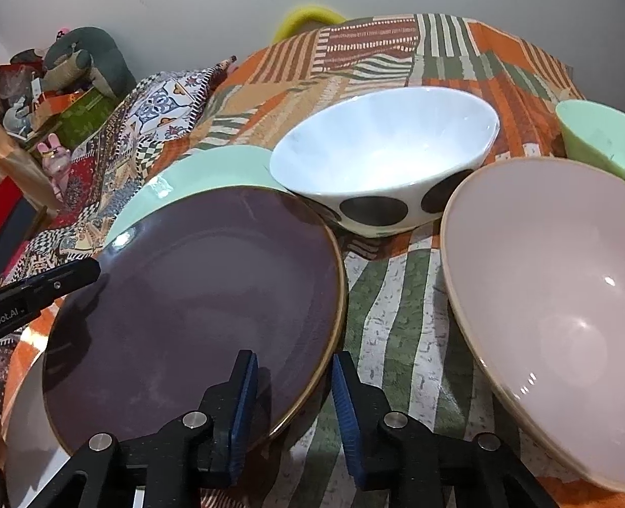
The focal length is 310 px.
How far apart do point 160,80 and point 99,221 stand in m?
0.400

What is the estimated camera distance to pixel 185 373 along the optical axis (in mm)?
135

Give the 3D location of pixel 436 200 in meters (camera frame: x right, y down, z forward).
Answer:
(0.060, -0.027, 0.142)

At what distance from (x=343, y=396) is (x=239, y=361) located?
0.126ft

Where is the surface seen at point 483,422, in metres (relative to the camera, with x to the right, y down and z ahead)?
(0.063, 0.058, 0.088)

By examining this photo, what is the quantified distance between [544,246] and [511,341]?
52mm

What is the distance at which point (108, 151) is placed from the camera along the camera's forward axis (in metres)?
0.603

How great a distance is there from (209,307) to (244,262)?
0.030 meters

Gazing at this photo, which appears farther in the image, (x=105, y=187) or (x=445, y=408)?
(x=105, y=187)

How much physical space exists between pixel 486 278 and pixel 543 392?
0.055 m

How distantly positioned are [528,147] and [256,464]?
0.818 feet

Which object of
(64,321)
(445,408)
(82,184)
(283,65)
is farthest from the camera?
(82,184)

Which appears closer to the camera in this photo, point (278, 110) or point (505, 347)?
point (505, 347)

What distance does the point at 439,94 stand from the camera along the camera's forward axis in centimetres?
19.4

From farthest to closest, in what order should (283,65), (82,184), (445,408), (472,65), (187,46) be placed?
(187,46) > (82,184) > (283,65) > (472,65) > (445,408)

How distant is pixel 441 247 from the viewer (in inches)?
3.87

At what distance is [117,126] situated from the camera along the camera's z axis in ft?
2.020

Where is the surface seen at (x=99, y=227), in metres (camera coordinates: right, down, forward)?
(-0.381, -0.058, 0.469)

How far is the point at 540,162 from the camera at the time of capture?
126mm

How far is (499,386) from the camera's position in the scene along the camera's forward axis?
0.203ft

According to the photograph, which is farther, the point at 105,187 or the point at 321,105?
the point at 105,187

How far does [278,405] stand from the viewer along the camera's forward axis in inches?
4.25

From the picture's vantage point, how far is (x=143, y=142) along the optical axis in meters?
0.513
